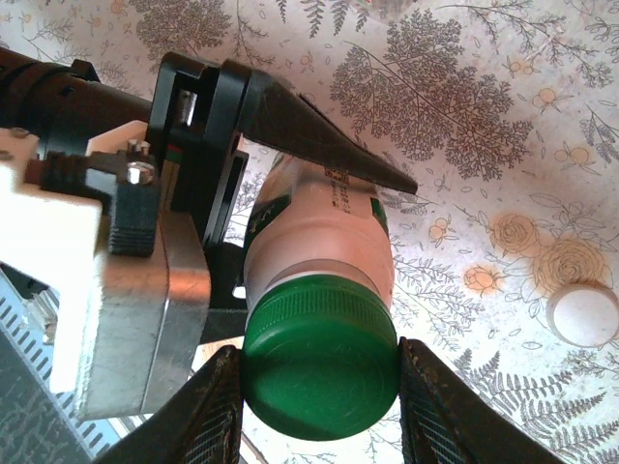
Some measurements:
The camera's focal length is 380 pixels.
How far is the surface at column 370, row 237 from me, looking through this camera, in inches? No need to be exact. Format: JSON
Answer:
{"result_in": 5}
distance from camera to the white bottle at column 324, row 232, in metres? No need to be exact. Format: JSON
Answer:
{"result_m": 0.12}
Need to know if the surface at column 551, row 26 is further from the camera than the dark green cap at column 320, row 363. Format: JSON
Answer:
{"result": true}
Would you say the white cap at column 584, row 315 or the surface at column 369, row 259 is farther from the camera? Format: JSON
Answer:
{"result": "white cap at column 584, row 315"}
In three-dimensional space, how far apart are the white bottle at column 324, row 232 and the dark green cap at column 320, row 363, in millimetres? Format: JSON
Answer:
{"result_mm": 41}
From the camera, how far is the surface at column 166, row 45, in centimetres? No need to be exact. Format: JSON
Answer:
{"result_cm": 34}
